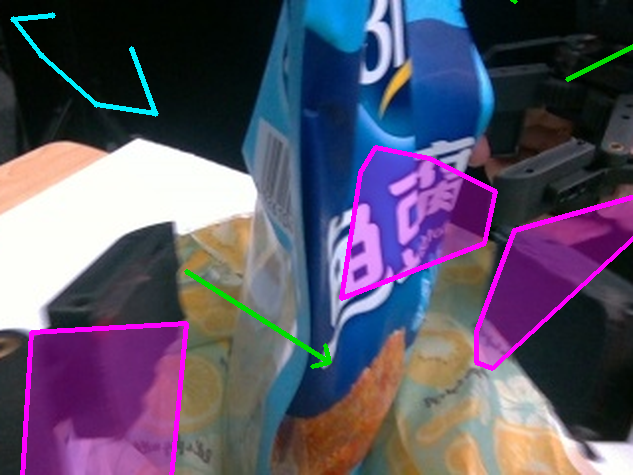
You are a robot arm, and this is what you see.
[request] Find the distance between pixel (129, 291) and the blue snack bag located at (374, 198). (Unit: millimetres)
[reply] 77
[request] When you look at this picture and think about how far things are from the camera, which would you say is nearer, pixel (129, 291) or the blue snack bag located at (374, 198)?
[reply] pixel (129, 291)
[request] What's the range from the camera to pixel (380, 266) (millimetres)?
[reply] 135
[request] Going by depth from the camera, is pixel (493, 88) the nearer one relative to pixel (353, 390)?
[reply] No
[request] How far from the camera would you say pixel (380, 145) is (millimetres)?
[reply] 123
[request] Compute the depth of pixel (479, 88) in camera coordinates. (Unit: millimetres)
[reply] 170
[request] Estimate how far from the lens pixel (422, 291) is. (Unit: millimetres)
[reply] 176
